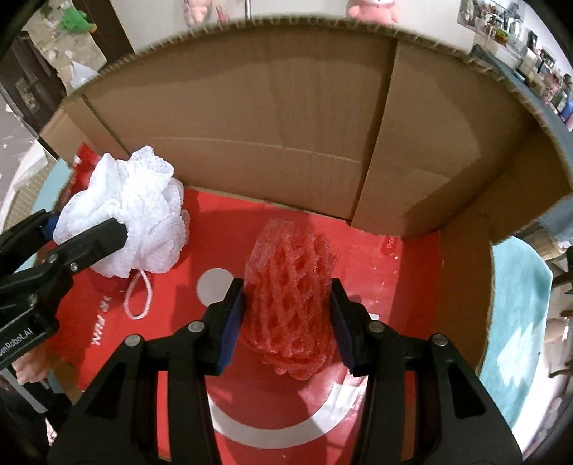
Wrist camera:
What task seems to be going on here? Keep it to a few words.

Packing or unpacking a box

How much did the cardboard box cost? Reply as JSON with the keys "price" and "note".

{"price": null, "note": "The photo doesn't show what the box cost, so I can't tell."}

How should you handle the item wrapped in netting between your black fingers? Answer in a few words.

Grip gently and avoid squeezing hard

i need the depth for the surface at (290, 133)
Measure in centimetres. Leave out the unit.

10.3

